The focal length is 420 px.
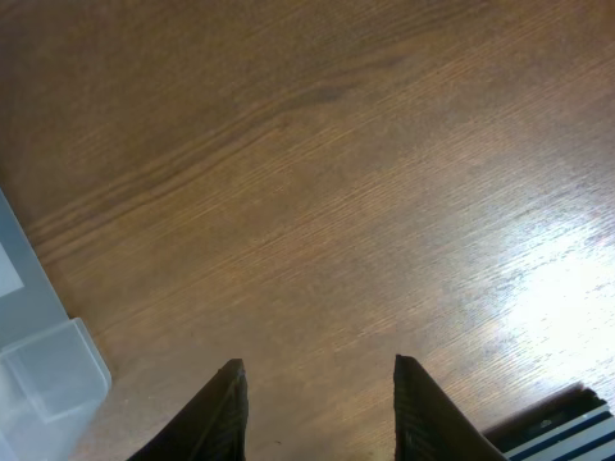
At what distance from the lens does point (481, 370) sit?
350 mm

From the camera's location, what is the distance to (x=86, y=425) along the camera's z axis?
0.360m

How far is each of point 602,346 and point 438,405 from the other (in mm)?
363

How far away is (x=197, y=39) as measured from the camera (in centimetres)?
31.1

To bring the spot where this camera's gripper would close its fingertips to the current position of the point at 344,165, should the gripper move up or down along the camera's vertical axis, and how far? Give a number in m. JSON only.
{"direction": "up", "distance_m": 0.085}

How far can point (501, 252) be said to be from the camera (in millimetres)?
334

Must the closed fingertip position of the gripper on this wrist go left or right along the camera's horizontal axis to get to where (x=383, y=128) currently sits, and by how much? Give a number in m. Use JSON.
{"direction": "right", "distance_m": 0.058}

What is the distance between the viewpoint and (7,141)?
32.4cm

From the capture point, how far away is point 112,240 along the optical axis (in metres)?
0.335

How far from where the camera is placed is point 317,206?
33.0 cm

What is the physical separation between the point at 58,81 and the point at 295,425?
0.338 metres

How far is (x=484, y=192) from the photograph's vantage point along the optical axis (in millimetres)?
327

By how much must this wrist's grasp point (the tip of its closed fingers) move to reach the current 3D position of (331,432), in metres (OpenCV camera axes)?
(0.020, 0.140, 0.264)

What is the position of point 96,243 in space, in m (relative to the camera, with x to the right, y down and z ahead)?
(-0.170, 0.011, 0.336)

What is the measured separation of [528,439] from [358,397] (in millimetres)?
146

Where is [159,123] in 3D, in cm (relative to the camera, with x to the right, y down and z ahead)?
(-11.4, -8.3, 32.1)

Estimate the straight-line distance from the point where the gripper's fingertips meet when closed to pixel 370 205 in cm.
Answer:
24.6

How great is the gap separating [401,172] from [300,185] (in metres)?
0.080

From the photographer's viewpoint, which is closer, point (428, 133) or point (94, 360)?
point (428, 133)

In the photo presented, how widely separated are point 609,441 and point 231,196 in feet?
1.212

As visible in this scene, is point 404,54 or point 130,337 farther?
point 130,337

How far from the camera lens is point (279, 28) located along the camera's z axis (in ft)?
1.016

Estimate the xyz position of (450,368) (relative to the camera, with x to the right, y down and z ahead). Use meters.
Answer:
(0.121, 0.116, 0.350)

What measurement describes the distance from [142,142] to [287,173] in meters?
0.115

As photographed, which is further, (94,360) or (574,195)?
(94,360)
